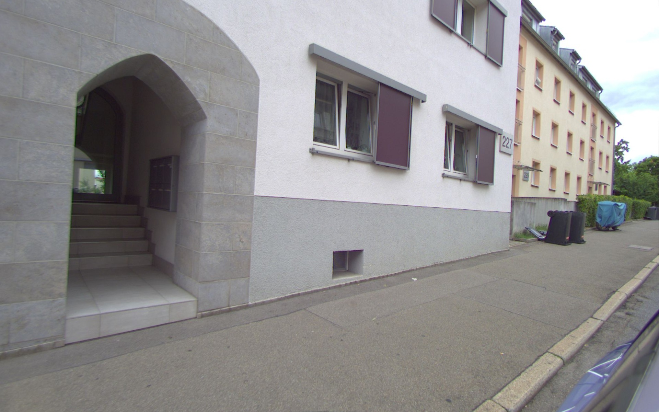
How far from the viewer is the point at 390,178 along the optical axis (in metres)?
5.81

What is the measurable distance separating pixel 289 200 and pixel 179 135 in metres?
1.61

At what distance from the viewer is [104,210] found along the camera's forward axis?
5869 mm

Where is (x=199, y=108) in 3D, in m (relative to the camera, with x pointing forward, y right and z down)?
(3.71, -1.37, -0.98)

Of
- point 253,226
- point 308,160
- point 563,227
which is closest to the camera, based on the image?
point 253,226

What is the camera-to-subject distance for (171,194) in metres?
4.37

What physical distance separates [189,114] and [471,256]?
643cm

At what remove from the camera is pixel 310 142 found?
467 cm

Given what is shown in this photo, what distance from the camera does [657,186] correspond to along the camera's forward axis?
34.0m

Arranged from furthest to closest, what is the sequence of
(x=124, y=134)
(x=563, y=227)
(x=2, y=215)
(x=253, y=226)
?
(x=563, y=227) > (x=124, y=134) > (x=253, y=226) > (x=2, y=215)

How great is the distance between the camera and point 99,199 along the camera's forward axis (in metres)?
6.98

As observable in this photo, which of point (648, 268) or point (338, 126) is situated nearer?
point (338, 126)

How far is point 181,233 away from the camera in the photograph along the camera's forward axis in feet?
13.6

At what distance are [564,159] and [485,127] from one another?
1826 cm

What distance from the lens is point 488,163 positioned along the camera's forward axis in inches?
314

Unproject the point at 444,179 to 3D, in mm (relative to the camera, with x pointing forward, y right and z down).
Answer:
(6908, 2423, -443)

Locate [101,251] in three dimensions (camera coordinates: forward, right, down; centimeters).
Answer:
(514, -337, 72)

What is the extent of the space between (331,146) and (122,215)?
389 centimetres

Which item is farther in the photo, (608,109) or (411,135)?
(608,109)

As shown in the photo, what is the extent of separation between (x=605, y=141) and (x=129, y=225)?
1406 inches

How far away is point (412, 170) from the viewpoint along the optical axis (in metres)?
6.22

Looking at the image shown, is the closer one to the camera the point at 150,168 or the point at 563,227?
the point at 150,168

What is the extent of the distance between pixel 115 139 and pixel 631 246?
14.8 m
